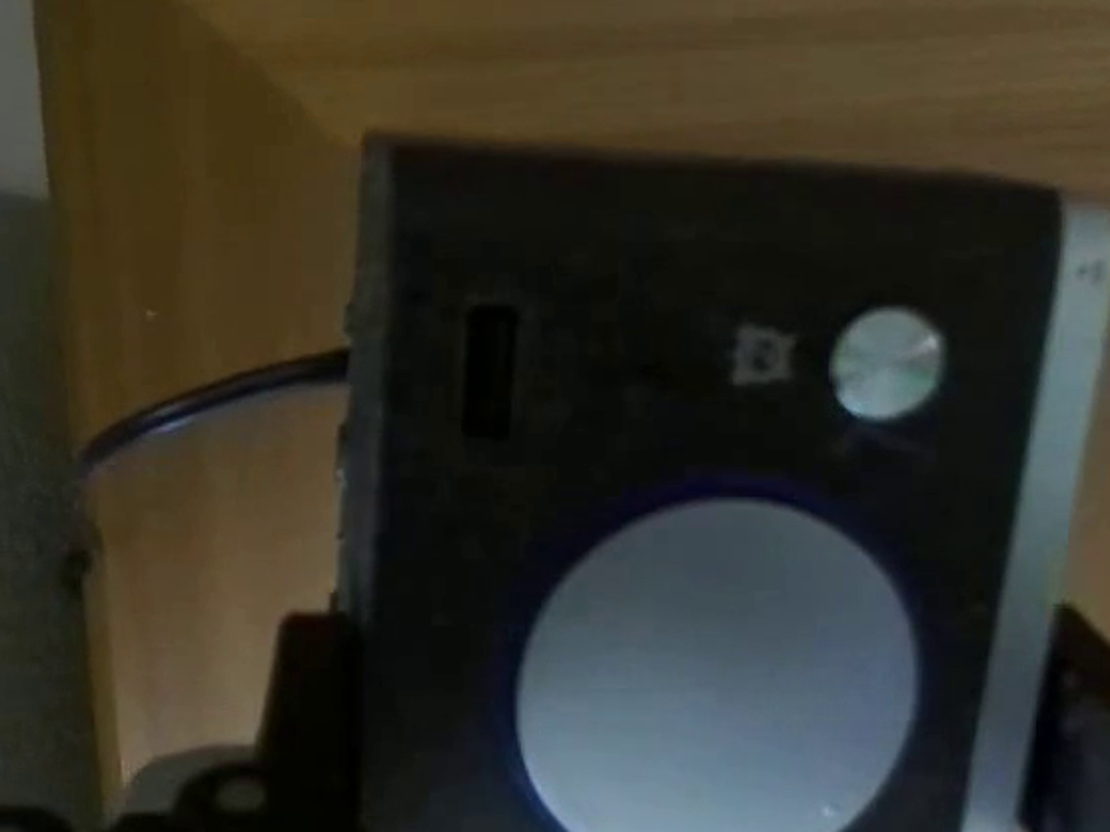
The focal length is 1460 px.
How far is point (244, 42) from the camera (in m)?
0.28
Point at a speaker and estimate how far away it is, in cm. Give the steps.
Location: (715, 683)
Opposite edges: (341, 564), (1052, 607)
Apparent span = √((1052 - 341)² + (607 - 564)²) = 712 px
True span ≈ 6.9 cm
Depth = focal length × true span / apparent span = 1460 × 6.9 / 712 = 14.1 cm
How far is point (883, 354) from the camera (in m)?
0.14
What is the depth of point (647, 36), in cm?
26.7
